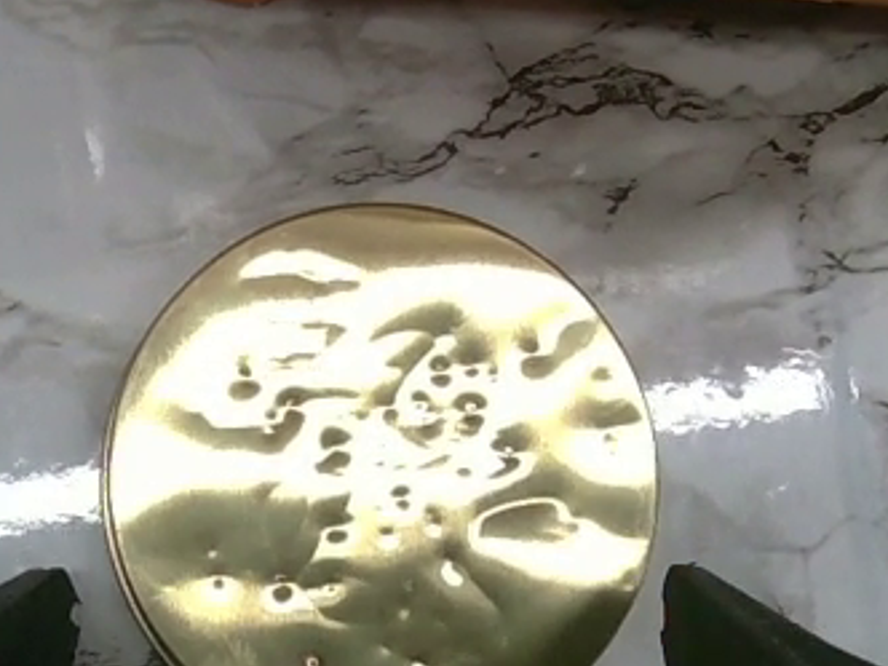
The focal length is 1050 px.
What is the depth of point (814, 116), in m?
0.187
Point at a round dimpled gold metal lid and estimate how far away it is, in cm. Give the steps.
Pixel: (383, 485)
Edges: (105, 481), (656, 481)
Size in the image = 656 - 105 = 551 px
Physical size: about 8.2 cm
Distance = focal length * physical size / size in the image = 1050 * 8.2 / 551 = 15.6 cm
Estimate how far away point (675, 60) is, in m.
0.183
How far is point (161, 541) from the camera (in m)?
0.149
